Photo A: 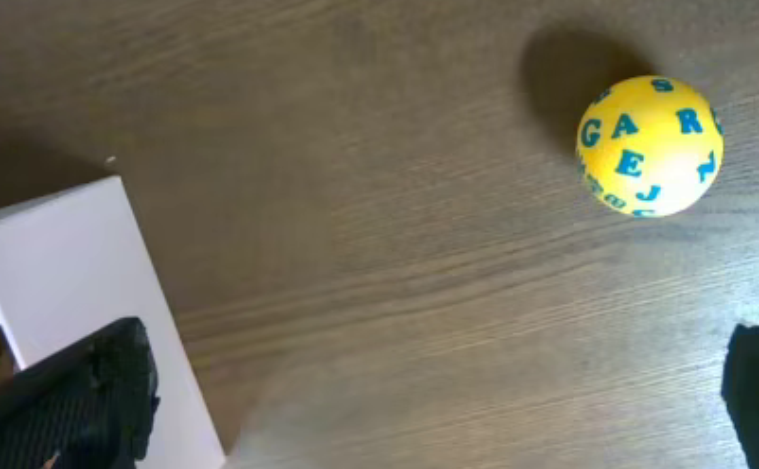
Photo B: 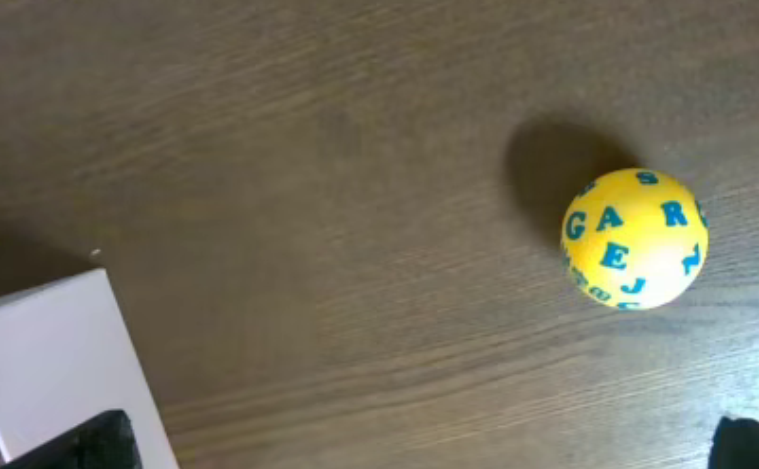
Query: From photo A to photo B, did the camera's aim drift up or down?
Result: up
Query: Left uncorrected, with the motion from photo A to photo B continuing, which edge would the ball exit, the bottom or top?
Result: bottom
